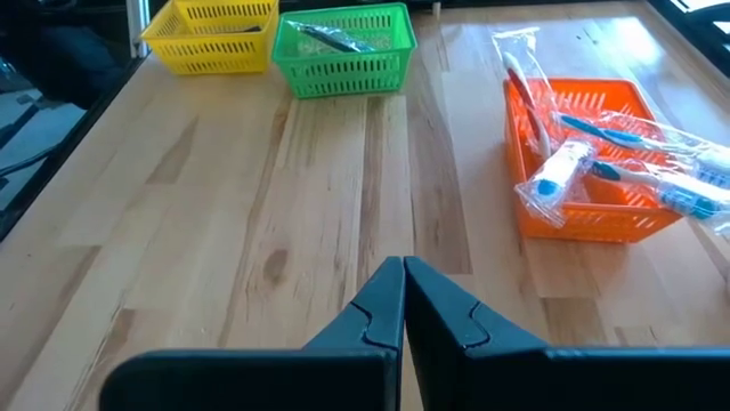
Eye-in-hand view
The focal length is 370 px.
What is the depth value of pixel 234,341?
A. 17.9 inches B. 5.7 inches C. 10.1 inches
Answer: C
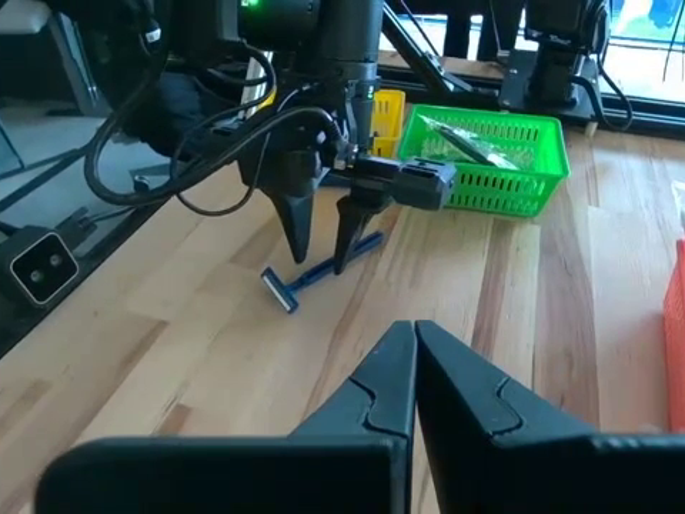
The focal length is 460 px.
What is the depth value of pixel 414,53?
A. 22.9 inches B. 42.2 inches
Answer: A
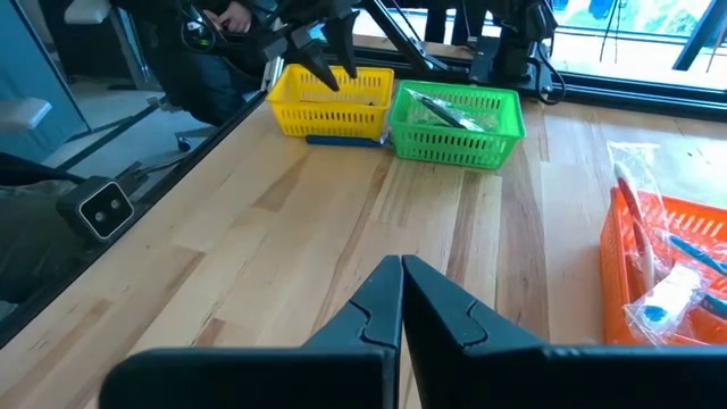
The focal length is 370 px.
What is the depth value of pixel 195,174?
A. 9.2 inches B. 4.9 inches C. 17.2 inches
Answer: C
